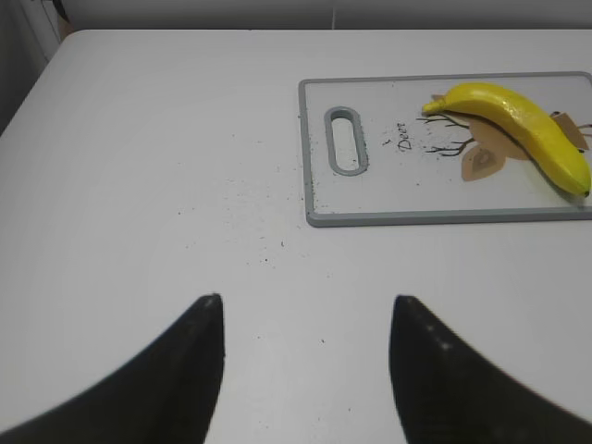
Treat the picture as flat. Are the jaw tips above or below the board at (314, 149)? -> Below
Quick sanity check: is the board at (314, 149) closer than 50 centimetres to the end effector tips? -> Yep
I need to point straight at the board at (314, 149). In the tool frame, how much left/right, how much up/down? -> Right: 1.2 centimetres, down: 3.9 centimetres
